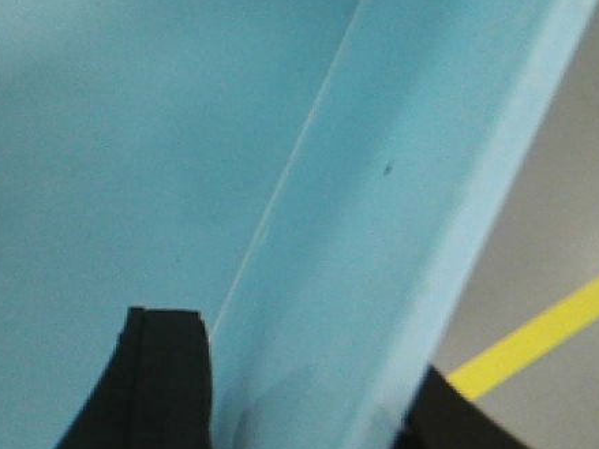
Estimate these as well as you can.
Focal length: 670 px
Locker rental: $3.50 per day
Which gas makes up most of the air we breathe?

Nitrogen

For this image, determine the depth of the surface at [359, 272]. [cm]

10.8

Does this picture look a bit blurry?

Yes, the picture looks rather blurry.

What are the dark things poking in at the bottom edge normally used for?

They look like the fingers of a gripper, which are used for grasping and holding objects.

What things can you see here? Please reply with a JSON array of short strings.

["light blue object", "dark gripper fingers", "grey surface", "yellow stripe"]

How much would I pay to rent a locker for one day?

Renting a locker costs $3.50 per day.

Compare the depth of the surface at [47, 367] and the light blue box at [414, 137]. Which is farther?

surface at [47, 367]

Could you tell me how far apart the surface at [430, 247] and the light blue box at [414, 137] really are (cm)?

2.6

